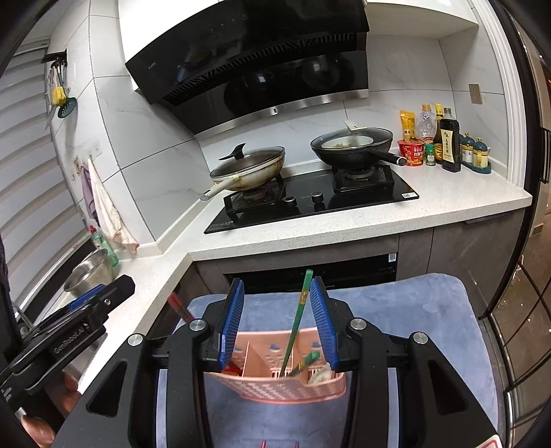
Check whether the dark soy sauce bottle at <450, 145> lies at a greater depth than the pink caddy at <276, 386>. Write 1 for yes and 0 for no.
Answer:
1
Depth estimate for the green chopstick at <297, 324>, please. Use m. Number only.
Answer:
0.230
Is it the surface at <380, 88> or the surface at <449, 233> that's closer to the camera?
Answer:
surface at <449, 233>
